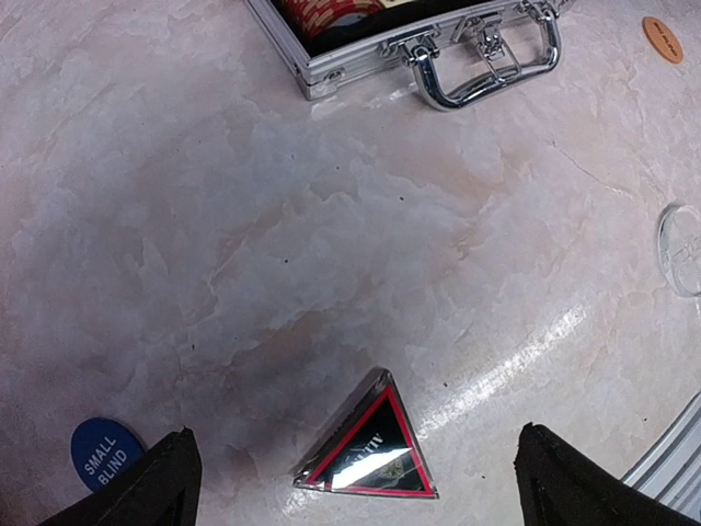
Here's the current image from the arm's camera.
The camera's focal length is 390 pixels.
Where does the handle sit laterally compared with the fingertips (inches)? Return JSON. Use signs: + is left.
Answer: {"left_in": -2.8}
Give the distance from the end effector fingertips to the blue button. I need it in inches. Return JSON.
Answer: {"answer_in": 5.8}
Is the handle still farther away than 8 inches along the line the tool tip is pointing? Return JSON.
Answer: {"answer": false}
